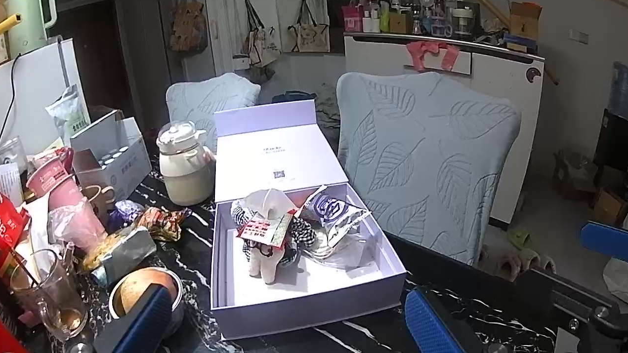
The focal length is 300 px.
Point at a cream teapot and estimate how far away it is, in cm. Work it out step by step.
Location: (183, 168)
Edge pixels: (180, 122), (190, 205)
Size in pixels = sqrt((190 - 180)^2 + (205 - 122)^2) = 84 px
Physical size: about 16.5 cm
Depth = focal length * physical size / size in pixels = 300 * 16.5 / 84 = 58.9 cm
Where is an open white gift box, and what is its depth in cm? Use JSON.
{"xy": [307, 306], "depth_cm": 31.7}
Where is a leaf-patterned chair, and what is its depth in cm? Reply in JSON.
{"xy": [425, 158], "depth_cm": 62.4}
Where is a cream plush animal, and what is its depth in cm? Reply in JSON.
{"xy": [265, 262], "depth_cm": 39.3}
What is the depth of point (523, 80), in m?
1.047
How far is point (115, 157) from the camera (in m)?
0.644
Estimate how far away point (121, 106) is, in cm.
337.8
